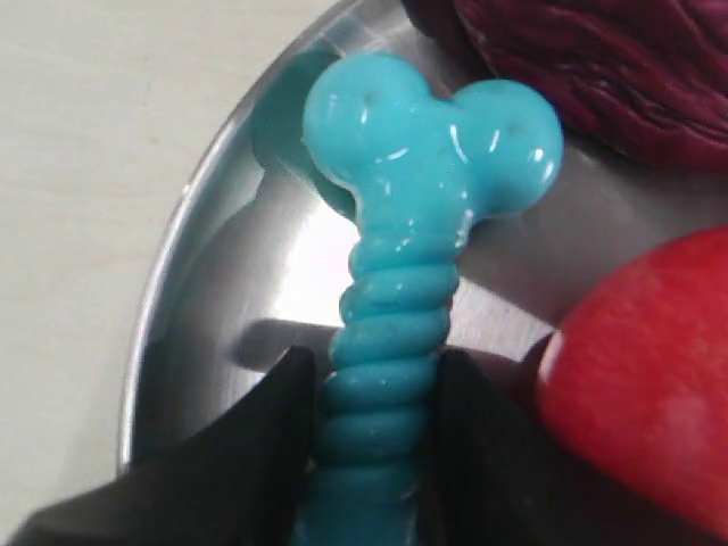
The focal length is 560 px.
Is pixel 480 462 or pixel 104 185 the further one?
pixel 104 185

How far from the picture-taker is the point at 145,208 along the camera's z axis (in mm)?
137

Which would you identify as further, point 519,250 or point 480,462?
point 519,250

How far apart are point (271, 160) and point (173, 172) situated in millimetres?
27

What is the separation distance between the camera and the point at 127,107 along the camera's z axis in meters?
0.143

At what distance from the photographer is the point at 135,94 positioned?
0.470 feet

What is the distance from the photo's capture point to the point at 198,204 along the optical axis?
12.9 cm

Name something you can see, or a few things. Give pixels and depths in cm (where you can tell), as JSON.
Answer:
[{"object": "apple", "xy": [648, 398]}, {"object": "turquoise bone", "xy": [421, 159], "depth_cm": 11.3}, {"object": "silver plate", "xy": [206, 251], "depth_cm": 12.7}]

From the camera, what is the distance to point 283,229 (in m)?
0.128

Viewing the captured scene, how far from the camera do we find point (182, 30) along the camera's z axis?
0.147 metres

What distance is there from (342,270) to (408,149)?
3.1cm

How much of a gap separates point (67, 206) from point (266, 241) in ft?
0.171

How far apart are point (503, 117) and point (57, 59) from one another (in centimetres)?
11.4

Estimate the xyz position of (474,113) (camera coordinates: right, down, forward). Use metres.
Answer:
(0.023, -0.028, 0.115)

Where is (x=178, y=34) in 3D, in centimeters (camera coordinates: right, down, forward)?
(-4.8, -5.6, 14.6)

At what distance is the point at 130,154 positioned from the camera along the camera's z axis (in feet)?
0.460

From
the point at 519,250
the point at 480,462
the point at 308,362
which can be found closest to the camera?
the point at 480,462

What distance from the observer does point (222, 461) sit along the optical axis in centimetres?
7.2
